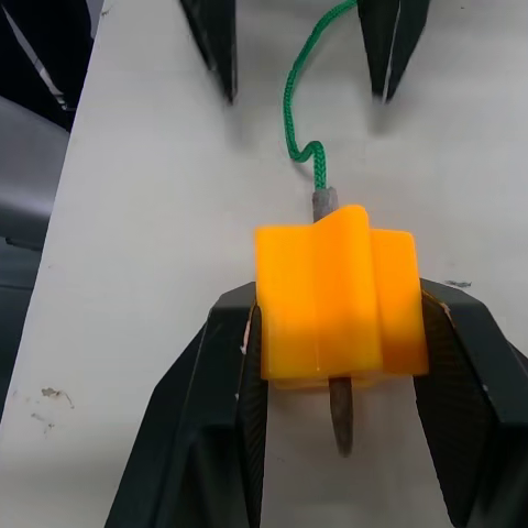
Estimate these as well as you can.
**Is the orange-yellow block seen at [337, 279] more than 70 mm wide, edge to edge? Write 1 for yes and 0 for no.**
0

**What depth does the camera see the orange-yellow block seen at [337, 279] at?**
3.1 in.

